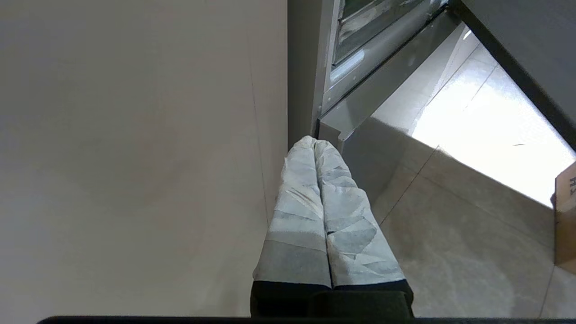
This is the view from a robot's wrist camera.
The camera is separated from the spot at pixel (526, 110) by 1.36 m.
